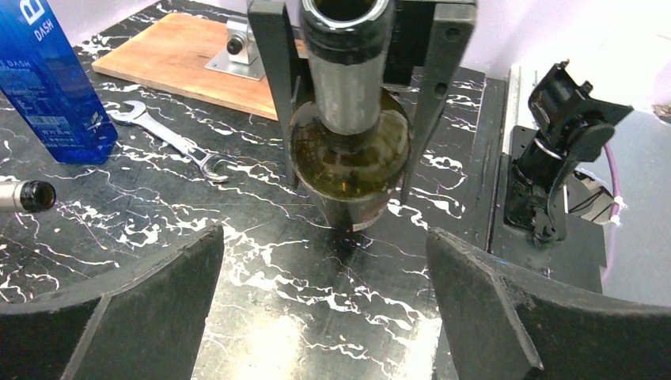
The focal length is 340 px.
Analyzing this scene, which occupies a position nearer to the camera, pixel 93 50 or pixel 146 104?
pixel 146 104

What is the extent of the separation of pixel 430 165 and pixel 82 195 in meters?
0.438

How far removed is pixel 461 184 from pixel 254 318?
1.011ft

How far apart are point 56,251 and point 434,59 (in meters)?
0.405

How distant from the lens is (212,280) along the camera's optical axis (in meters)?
0.138

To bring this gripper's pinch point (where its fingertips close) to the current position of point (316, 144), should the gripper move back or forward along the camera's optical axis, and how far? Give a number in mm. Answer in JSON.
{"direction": "forward", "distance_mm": 53}

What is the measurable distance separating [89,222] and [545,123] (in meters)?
0.524

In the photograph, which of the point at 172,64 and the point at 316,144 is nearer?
the point at 316,144

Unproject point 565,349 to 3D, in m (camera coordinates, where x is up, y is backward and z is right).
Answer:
(-0.029, -0.063, 0.044)

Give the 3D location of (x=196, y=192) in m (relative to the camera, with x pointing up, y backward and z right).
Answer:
(0.001, -0.415, -0.161)

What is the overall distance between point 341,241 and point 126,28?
619 mm

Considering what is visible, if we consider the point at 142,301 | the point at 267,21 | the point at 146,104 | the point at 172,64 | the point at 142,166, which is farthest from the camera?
the point at 172,64

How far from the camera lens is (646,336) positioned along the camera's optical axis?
48 millimetres

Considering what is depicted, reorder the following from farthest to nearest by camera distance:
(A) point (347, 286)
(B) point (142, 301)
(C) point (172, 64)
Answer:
(C) point (172, 64) → (A) point (347, 286) → (B) point (142, 301)

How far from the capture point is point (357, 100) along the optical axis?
0.133m

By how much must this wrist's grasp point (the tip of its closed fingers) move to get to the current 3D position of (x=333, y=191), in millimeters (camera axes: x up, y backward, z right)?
(19, -65, 5)

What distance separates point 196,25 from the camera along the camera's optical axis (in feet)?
2.155

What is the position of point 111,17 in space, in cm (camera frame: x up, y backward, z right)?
(34.3, -66.0, -42.6)

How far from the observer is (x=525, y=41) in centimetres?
60.9

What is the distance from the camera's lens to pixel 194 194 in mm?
413

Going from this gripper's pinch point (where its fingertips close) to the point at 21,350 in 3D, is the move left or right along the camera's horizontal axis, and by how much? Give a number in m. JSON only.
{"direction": "left", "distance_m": 0.046}

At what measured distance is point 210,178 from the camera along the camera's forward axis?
427 mm

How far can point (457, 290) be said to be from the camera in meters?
0.114

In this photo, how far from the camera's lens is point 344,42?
0.323 ft

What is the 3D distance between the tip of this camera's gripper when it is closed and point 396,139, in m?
0.081

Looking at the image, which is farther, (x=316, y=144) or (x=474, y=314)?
(x=316, y=144)

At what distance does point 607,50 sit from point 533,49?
335 mm
